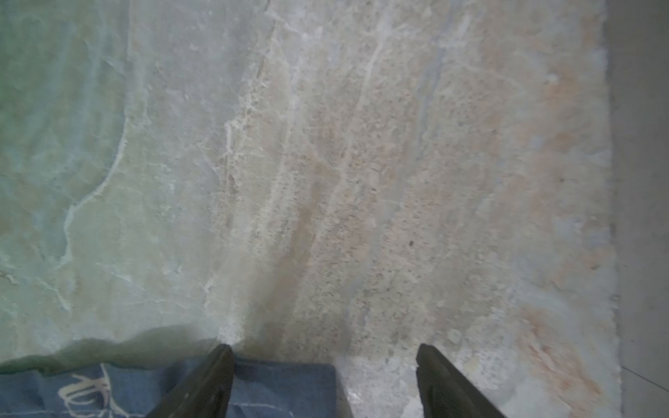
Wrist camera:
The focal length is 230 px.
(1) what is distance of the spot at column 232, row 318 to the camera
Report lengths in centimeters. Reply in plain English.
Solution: In camera coordinates, the spot at column 232, row 318 has a depth of 10.4 centimeters.
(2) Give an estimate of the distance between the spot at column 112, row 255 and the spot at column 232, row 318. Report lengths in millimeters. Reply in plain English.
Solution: The Euclidean distance from the spot at column 112, row 255 to the spot at column 232, row 318 measures 59 millimeters.
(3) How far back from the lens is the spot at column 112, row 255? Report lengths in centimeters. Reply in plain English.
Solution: The spot at column 112, row 255 sits 10.4 centimeters from the camera.
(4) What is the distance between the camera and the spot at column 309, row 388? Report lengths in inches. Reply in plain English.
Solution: The distance from the camera to the spot at column 309, row 388 is 4.0 inches.
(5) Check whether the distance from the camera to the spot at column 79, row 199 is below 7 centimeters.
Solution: No.
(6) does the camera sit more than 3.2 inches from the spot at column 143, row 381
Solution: Yes.
